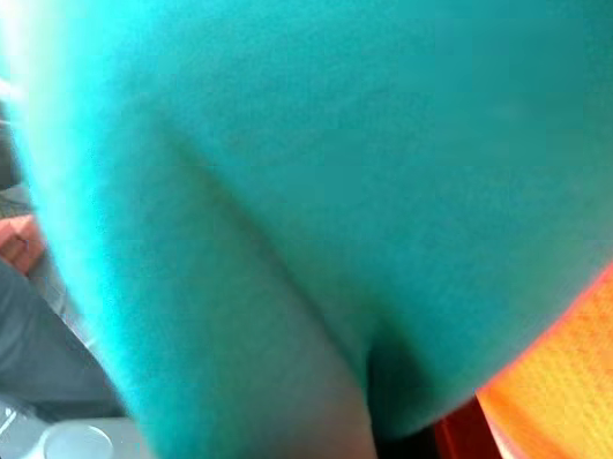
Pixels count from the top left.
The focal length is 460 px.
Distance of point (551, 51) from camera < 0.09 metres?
yes

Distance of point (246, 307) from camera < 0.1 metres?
yes

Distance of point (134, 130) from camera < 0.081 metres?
yes

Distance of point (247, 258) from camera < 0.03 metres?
no

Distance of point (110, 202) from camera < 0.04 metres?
no

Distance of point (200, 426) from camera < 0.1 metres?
yes

